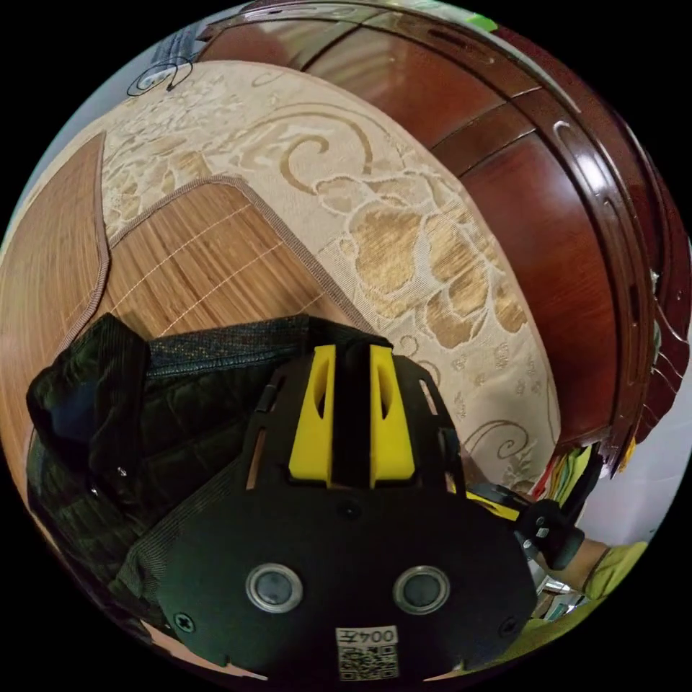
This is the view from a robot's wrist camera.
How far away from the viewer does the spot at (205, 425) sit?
Roughly 14.4 cm.

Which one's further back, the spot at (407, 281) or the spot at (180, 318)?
That's the spot at (407, 281).

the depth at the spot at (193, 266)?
Approximately 16.1 cm.

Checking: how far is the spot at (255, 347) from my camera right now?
The depth is 16.5 cm.

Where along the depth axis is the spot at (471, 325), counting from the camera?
It's about 25.3 cm away.

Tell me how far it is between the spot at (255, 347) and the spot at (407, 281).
They're about 18.9 cm apart.

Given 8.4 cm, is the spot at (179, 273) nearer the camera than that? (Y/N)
N

